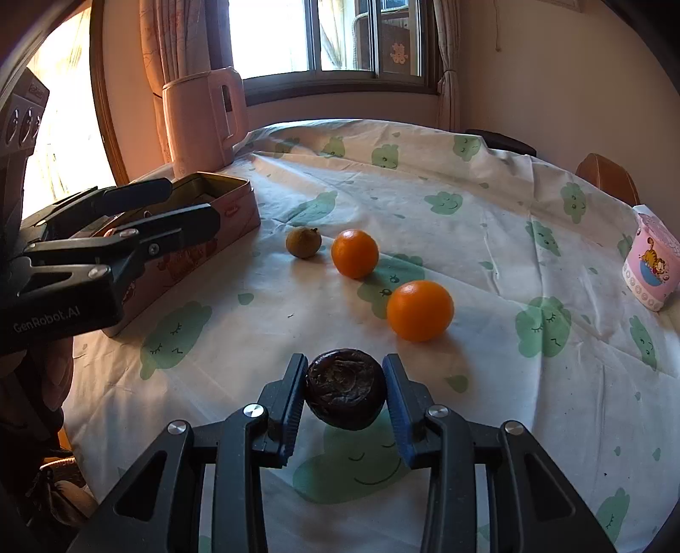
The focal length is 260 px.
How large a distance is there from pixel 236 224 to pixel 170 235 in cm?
15.3

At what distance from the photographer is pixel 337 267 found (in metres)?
0.185

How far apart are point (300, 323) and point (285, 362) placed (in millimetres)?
29

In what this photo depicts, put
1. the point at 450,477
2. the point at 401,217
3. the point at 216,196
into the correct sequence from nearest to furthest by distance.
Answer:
the point at 450,477, the point at 401,217, the point at 216,196

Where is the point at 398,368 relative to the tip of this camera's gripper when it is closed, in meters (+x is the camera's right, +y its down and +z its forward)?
(0.022, -0.005, -0.025)

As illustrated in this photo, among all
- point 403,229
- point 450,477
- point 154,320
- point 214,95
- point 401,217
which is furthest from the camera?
point 214,95

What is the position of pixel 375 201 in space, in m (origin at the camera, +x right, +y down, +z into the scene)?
(0.036, -0.103, 0.279)

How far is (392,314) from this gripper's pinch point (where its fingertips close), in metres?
0.038

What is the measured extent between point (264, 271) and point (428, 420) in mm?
167

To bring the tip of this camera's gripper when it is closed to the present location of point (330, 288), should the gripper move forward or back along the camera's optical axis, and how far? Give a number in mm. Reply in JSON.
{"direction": "forward", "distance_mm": 55}

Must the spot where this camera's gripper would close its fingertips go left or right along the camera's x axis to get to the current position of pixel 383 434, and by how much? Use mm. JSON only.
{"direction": "right", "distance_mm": 19}

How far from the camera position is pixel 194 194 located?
308mm

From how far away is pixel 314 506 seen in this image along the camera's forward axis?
0.287 ft

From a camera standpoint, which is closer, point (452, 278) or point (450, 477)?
point (450, 477)

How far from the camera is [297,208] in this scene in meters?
0.271

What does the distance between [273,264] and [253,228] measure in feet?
0.232

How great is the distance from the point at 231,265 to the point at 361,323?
0.125m

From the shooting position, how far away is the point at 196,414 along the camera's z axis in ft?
0.390

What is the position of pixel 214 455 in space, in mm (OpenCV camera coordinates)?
(-40, 50, 62)

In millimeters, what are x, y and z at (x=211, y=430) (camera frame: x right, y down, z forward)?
(-43, 45, 69)

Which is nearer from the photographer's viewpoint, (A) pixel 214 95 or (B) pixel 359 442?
(B) pixel 359 442

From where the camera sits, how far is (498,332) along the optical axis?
5.79 inches

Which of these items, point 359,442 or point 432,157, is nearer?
point 359,442

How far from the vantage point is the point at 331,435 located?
113 millimetres

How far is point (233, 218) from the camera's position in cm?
22.6

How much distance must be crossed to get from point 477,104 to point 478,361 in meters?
2.597

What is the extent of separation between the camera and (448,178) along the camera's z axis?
31.2 centimetres
